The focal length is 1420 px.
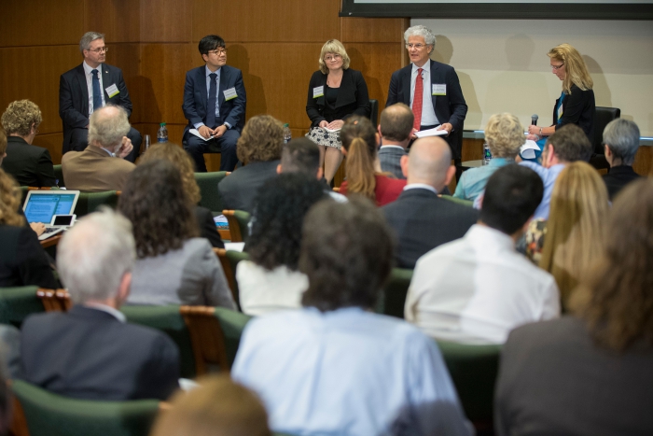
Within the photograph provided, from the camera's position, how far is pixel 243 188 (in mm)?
7812

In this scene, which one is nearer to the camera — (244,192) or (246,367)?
(246,367)

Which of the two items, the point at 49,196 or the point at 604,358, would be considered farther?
the point at 49,196

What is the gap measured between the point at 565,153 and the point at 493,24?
23.8 feet

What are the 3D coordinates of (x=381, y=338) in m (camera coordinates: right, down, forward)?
(0.12, 0.26, 3.05)

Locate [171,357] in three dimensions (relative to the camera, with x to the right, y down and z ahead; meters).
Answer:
(-0.38, 0.34, 3.47)

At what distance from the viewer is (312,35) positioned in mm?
15539

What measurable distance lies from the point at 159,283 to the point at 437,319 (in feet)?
3.57

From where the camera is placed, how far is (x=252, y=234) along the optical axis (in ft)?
15.0

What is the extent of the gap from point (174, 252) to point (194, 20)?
37.8 feet

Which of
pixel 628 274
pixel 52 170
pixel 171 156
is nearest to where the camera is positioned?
pixel 628 274

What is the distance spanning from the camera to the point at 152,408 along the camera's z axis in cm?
301

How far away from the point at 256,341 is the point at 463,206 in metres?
2.66

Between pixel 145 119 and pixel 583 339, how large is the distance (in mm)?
14130

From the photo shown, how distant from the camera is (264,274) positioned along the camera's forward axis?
4516 mm

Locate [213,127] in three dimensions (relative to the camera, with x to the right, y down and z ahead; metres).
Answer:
(-1.13, -0.90, 14.11)

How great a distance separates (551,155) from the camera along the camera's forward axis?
7.54m

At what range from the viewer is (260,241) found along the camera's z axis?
450 cm

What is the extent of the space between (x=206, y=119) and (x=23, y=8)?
209cm

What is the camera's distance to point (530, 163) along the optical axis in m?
7.70

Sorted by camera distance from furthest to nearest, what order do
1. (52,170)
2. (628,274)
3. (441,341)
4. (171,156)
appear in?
(52,170), (171,156), (441,341), (628,274)

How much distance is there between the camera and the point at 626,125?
7.76m
